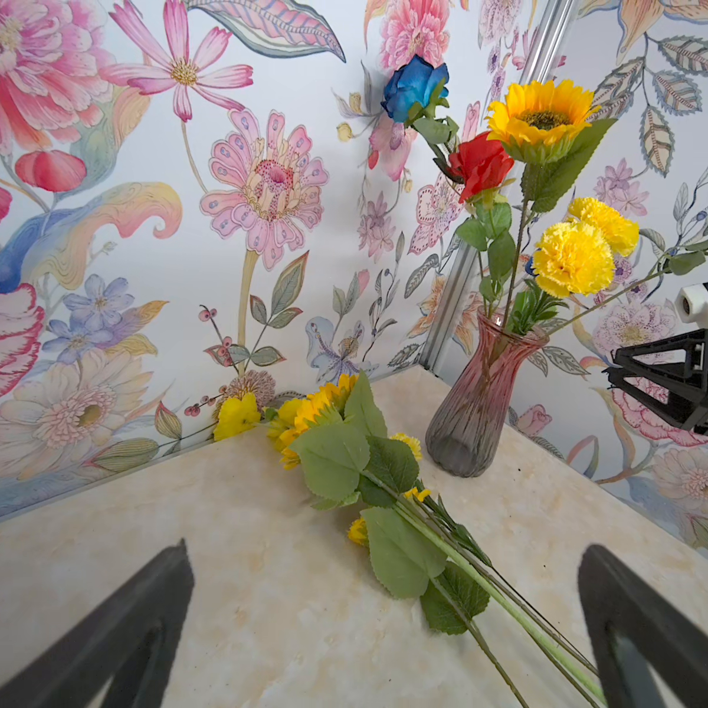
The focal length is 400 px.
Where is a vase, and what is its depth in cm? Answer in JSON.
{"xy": [464, 433], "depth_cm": 55.4}
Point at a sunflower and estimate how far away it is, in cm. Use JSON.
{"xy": [542, 116], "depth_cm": 34.1}
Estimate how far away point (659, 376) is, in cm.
38.2
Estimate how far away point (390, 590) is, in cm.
37.7
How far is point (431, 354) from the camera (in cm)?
88.7
